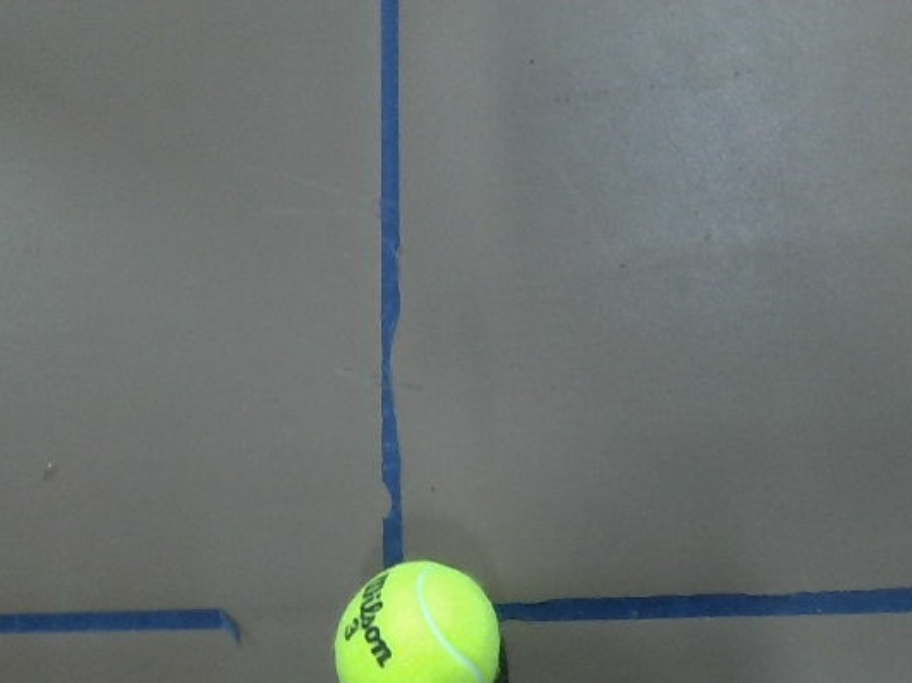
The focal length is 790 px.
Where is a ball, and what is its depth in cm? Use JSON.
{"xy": [418, 634], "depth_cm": 31.0}
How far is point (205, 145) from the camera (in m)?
0.43
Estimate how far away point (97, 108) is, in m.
0.45
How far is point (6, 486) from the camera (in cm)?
43.2
